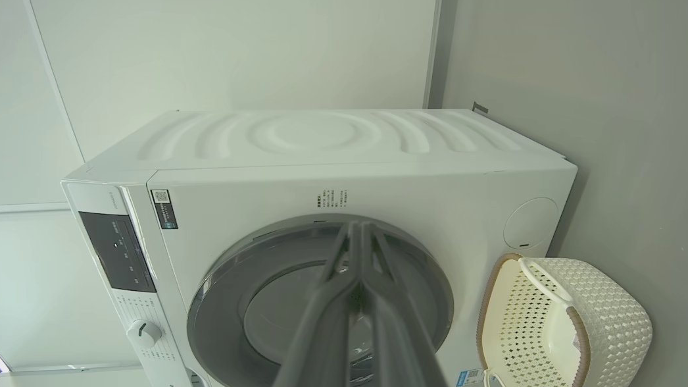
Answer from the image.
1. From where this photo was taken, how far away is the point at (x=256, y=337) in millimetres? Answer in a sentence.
The z-distance from the camera to the point at (x=256, y=337) is 545 mm.
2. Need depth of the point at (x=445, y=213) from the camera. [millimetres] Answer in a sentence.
The point at (x=445, y=213) sits 511 mm from the camera.
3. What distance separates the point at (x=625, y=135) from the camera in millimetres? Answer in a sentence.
The point at (x=625, y=135) appears at a camera distance of 459 mm.
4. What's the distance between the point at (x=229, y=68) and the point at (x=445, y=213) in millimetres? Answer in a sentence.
The distance of the point at (x=229, y=68) from the point at (x=445, y=213) is about 736 mm.
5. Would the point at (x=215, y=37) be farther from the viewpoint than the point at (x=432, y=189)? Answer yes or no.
yes
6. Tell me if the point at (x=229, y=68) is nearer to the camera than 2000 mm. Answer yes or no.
yes
